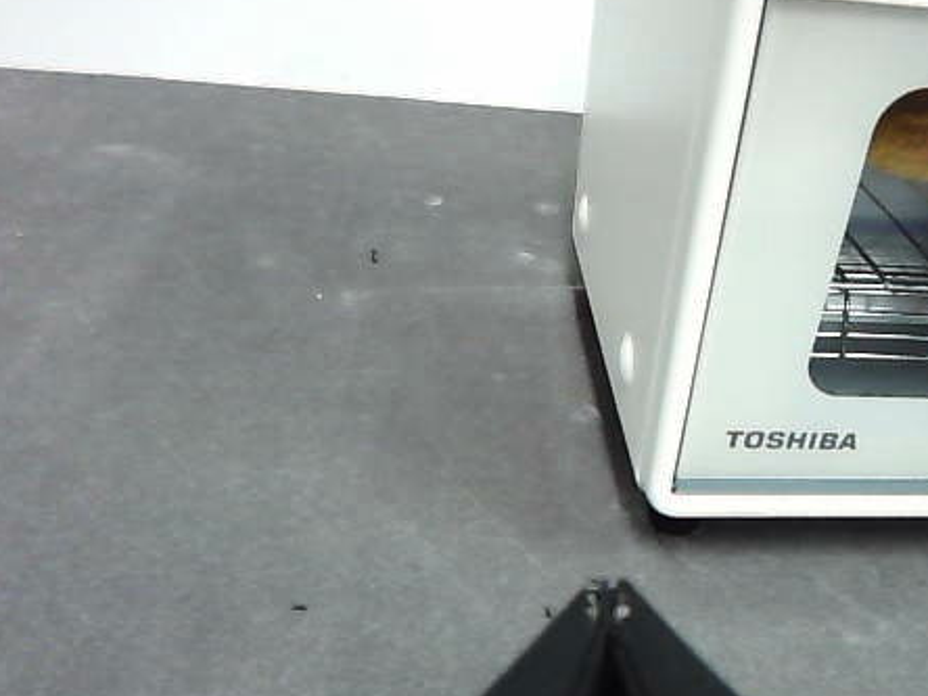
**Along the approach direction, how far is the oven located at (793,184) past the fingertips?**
approx. 5.2 inches

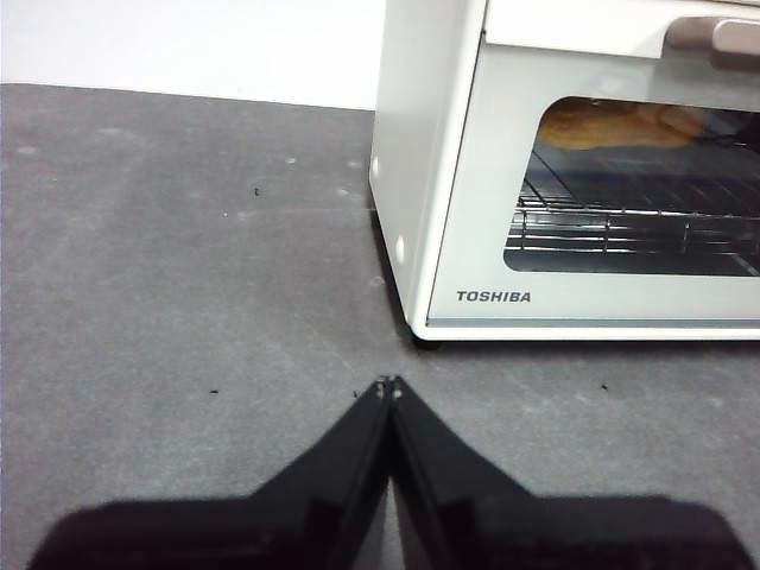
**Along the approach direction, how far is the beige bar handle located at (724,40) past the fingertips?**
approx. 4.3 inches

